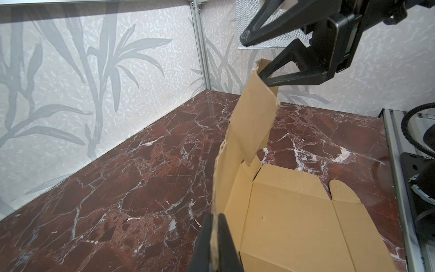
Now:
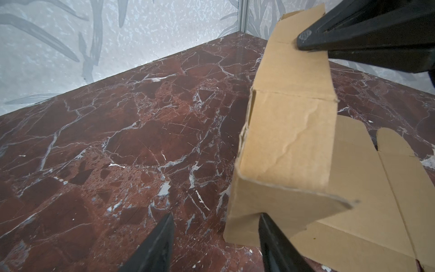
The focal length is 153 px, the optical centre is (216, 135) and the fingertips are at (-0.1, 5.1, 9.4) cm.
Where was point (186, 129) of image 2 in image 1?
[179, 177]
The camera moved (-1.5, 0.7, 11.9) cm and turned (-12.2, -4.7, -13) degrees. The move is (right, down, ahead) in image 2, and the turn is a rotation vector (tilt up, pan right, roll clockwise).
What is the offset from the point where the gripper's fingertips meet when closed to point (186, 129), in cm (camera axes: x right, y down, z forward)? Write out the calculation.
Same point in image 1: (179, 177)
Lens distortion: small
With the camera's turn undone = (179, 177) rotated by (12.2, 4.7, 13) degrees = (188, 136)
Disparity in y = 136 − 129 = 7 px, too small to triangulate
Estimated depth ≈ 28.8 cm
Right of the camera = (x − centre x) × depth ÷ focal length = (186 − 216) × 28.8 ÷ 153 = -5.6 cm
Down from the camera = (y − centre y) × depth ÷ focal length = (129 − 135) × 28.8 ÷ 153 = -1.1 cm
From the fingertips = (right, down, depth) − fingertips = (-5.6, -1.1, 28.8) − (-0.1, 5.1, 9.4) = (-5.5, -6.2, 19.4) cm
If I closed now, would that point be between the fingertips? no
